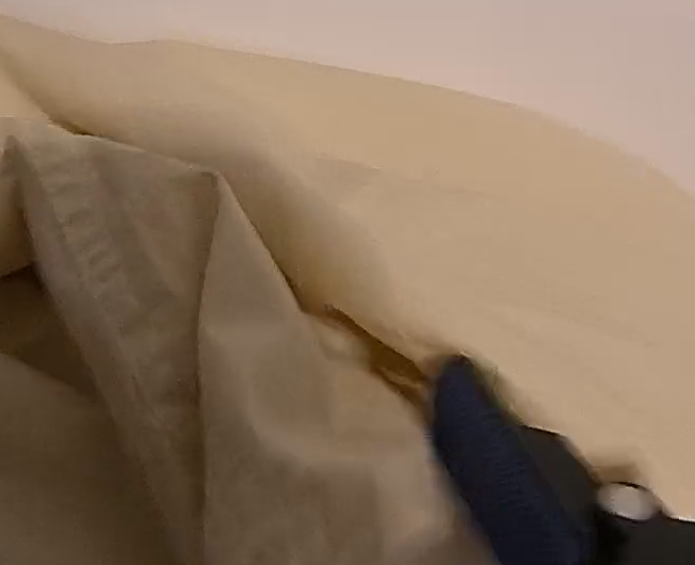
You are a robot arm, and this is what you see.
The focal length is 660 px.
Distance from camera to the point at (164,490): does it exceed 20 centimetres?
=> no
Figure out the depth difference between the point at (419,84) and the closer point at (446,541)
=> 10.2 centimetres
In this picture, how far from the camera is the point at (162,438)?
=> 10.2 centimetres
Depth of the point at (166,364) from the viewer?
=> 10.5 centimetres
